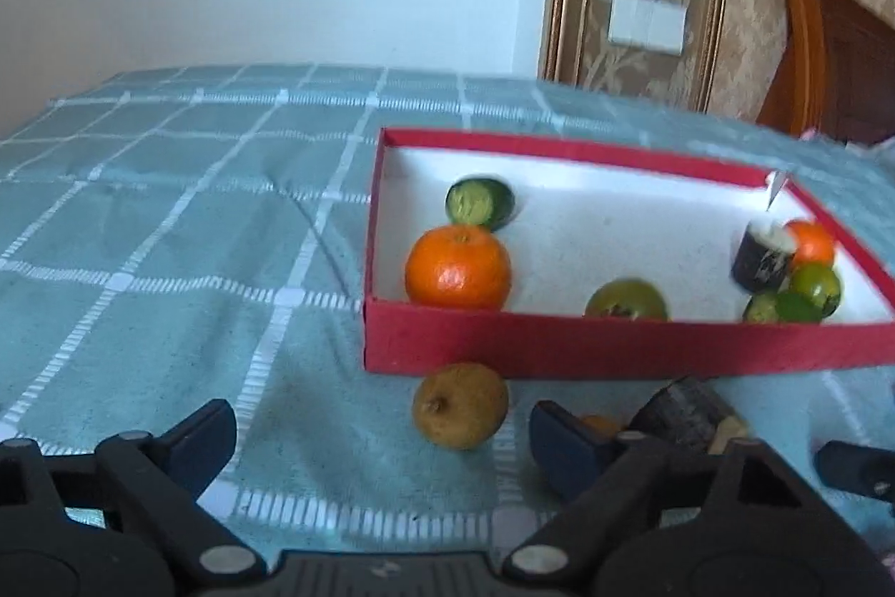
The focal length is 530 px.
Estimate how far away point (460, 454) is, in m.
0.167
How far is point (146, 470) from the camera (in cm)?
8.2
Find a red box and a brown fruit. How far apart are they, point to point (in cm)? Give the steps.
Red box: at (614, 350), depth ≈ 18.3 cm
Brown fruit: at (460, 406), depth ≈ 15.8 cm
Offset in the image plane ≈ 6.3 cm
Depth offset = 18.3 − 15.8 = 2.5 cm
Straight-line distance = √(offset in the image plane² + depth offset²) = √(6.3² + 2.5²) = 6.8 cm
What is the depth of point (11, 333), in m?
0.199
